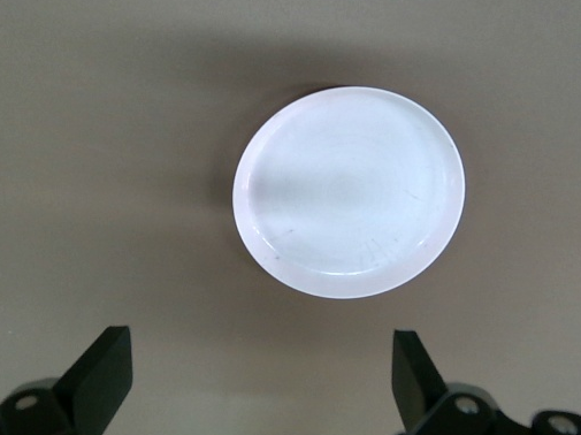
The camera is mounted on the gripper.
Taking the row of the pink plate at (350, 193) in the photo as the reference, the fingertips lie below it.
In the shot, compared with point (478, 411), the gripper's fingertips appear higher.
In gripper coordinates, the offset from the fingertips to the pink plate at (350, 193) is 5.8 cm right, 2.2 cm up and 20.9 cm forward.
